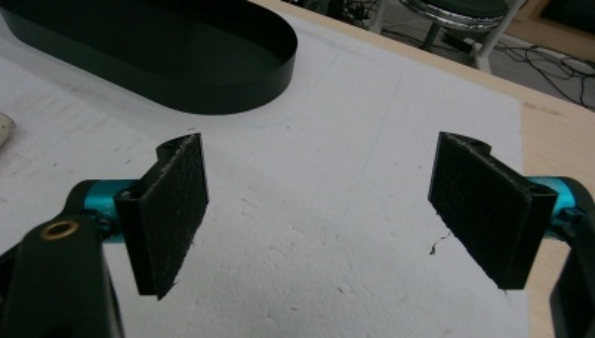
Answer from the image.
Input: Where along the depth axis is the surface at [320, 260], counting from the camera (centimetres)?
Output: Approximately 19.4 centimetres
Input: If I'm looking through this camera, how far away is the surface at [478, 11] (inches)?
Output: Approximately 34.8 inches
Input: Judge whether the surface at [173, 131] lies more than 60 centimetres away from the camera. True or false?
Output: False
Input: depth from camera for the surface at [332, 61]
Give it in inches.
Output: Approximately 13.8 inches
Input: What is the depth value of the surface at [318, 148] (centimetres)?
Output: Approximately 25.7 centimetres
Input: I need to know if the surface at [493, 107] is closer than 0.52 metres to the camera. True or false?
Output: True
